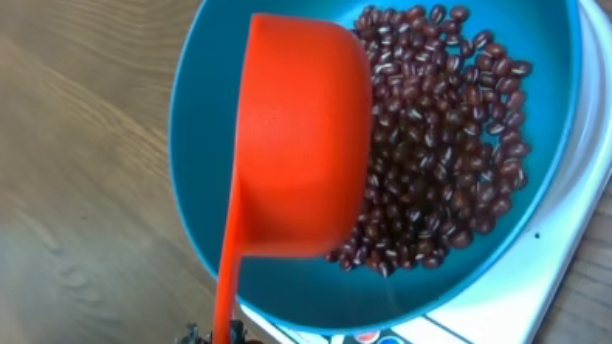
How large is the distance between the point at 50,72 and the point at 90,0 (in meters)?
0.103

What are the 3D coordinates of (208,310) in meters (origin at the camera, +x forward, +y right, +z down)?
(0.348, -0.069, 0.098)

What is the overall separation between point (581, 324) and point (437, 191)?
80 mm

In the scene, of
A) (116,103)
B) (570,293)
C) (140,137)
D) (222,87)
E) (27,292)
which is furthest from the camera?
(27,292)

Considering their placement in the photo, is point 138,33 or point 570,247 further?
point 138,33

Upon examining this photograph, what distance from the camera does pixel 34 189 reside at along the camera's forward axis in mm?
544

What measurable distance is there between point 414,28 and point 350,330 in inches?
5.38

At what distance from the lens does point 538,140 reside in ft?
0.634

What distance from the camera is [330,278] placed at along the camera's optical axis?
0.723 ft

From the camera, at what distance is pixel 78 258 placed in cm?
46.5

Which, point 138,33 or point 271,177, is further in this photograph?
point 138,33

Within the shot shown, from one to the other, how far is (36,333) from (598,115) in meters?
0.537

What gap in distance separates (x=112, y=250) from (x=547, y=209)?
13.85 inches

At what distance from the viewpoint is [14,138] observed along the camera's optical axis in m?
0.597

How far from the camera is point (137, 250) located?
40.9 centimetres

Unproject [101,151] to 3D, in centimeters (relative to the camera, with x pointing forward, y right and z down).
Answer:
(46.1, -19.6, -2.0)

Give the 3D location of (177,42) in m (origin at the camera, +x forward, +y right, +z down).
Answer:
(0.407, -0.107, -0.107)

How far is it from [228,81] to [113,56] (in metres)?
0.273

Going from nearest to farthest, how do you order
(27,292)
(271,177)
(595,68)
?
1. (271,177)
2. (595,68)
3. (27,292)

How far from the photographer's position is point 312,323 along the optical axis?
0.569 ft

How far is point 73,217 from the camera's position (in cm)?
48.1

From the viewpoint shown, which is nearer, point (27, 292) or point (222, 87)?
point (222, 87)

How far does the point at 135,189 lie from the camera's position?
0.419 meters
